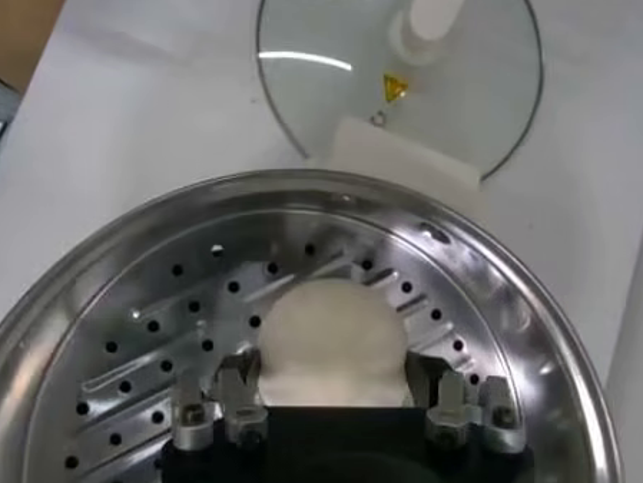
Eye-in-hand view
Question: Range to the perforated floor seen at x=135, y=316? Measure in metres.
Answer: 0.25 m

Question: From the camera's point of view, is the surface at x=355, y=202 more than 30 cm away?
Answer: no

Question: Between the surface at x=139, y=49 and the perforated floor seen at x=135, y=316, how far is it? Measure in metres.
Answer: 0.28 m

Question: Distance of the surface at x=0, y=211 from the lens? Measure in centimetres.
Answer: 39 cm

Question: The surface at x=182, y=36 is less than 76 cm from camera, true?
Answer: yes

